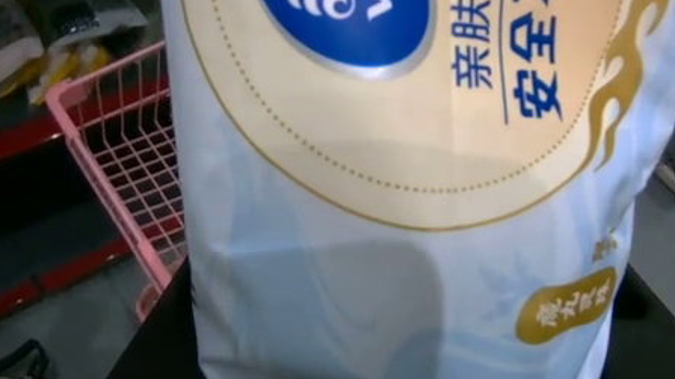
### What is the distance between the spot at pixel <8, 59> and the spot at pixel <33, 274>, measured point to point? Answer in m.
0.498 meters

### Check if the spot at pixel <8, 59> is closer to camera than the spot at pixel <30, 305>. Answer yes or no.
yes

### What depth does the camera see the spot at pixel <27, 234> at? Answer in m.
1.074 meters

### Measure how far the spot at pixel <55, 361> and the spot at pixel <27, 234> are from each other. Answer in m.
0.276 meters

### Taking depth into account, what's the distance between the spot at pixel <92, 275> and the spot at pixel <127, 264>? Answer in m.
0.075 meters

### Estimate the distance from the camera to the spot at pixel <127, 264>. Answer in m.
1.163 meters

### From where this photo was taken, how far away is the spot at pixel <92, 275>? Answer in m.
1.136 meters

